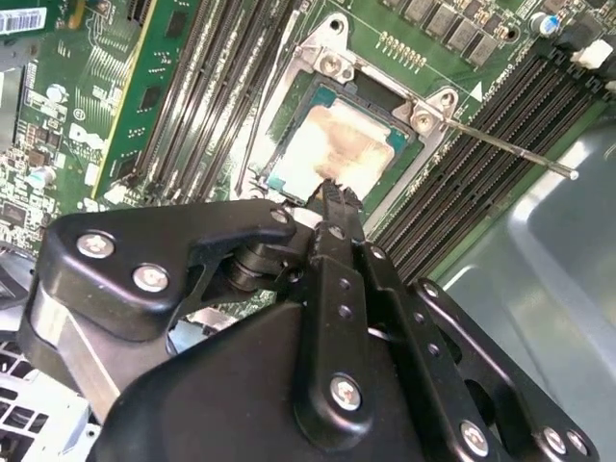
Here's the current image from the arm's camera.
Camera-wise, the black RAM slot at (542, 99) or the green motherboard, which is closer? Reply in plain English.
When the black RAM slot at (542, 99) and the green motherboard are compared by distance to the camera, the closer is the green motherboard.
